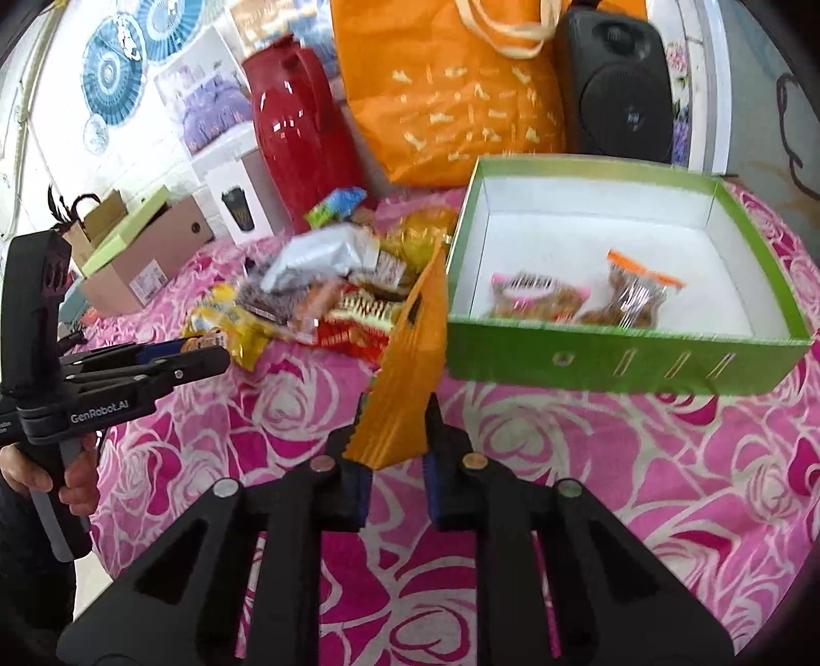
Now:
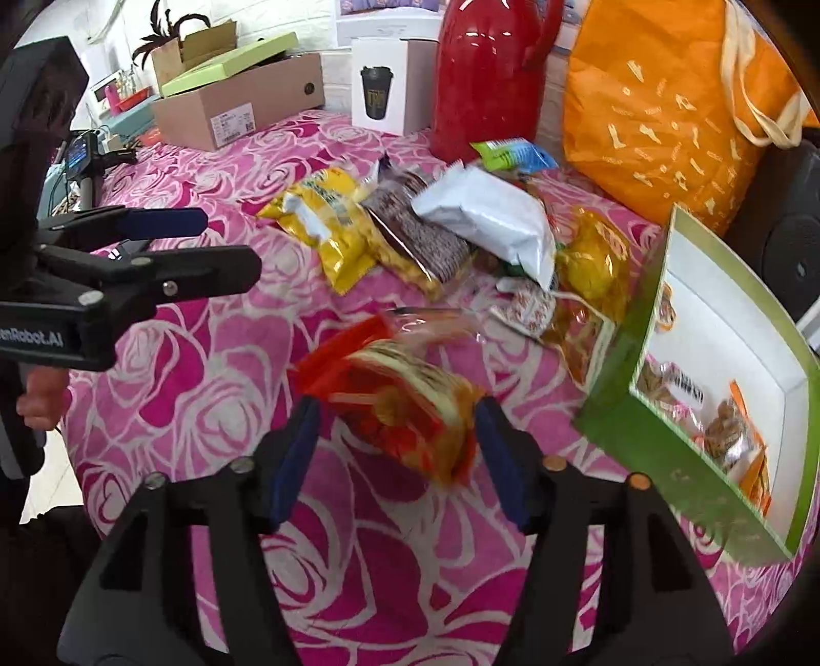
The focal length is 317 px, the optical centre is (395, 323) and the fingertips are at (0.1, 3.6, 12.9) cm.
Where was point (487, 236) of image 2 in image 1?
[314, 271]
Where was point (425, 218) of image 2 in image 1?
[278, 290]
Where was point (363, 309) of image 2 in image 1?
[267, 373]
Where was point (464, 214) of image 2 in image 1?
[292, 270]
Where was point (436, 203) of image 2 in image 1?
[274, 275]
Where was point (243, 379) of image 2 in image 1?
[205, 454]
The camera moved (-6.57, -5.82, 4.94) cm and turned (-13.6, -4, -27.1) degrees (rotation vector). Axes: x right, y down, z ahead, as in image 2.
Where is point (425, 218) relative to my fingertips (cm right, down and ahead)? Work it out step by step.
In image 1: (278, 290)
Lens distortion: too large to triangulate
Depth by eye ≈ 18.6 cm
Right of the camera ≈ 1.8 cm
Down from the camera ≈ -6.4 cm
Offset = (right, down, depth) − fingertips = (1.8, -6.4, 18.6) − (0.1, 3.6, 12.9) = (1.7, -10.0, 5.7) cm
Is that point where the fingertips would close? no
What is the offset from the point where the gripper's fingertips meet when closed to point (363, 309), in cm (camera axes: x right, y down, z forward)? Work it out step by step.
In image 1: (267, 373)
Lens distortion: small
With the camera's turn undone = (267, 373) rotated by (13.6, 4, 27.1) degrees = (299, 242)
Disparity in y = 242 − 309 = -67 px
Pixels from centre = 242 − 323 = -81 px
Depth = (focal length × move down − pixels from centre × move ahead) ÷ disparity = (317 × (-5.82) − (-81) × 4.94) ÷ (-67) = (-1844.94 − (-400.14)) ÷ (-67) = -1444.8 ÷ (-67) = 21.6 cm
Right of the camera = (x − centre x) × depth ÷ focal length = (363 − 395) × 21.6 ÷ 317 = -2.2 cm
Down from the camera = (y − centre y) × depth ÷ focal length = (309 − 323) × 21.6 ÷ 317 = -1.0 cm
Offset = (right, down, depth) − fingertips = (-2.2, -1.0, 21.6) − (0.1, 3.6, 12.9) = (-2.3, -4.6, 8.7) cm
Is that point where the fingertips would close? no
